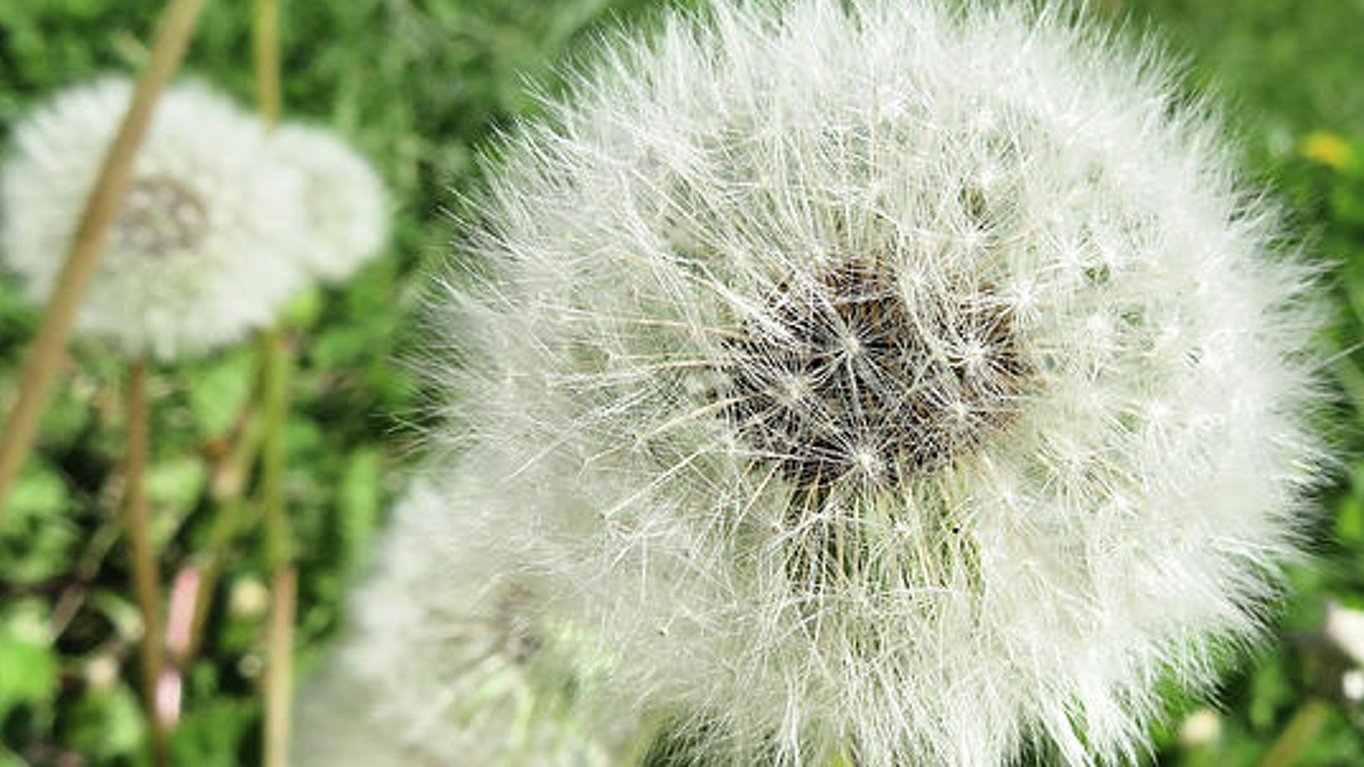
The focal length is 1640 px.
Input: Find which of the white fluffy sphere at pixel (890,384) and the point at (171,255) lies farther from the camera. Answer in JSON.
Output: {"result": "point at (171,255)"}
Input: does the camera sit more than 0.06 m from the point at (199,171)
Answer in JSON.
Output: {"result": true}
